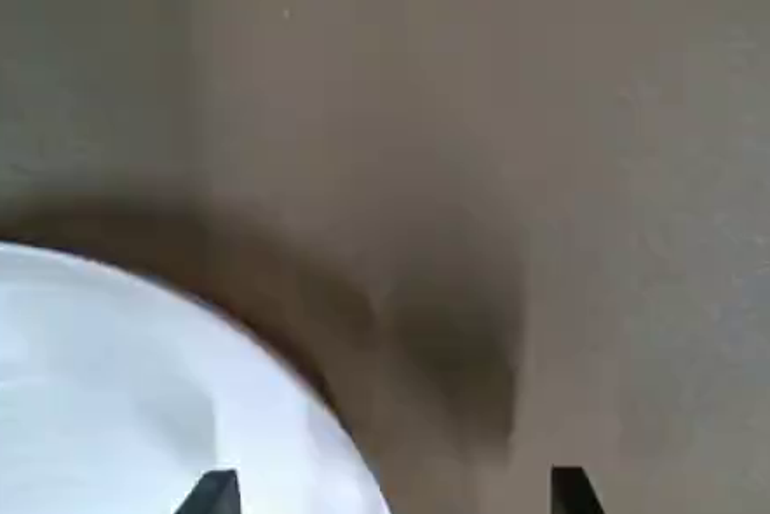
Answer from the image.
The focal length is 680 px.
(1) Give the lateral move that would center the gripper on the plate at column 61, row 394.
Solution: Left: 8.6 centimeters
(2) How far ahead of the fingertips, along the gripper's axis, is the plate at column 61, row 394?
Solution: 1.5 centimeters
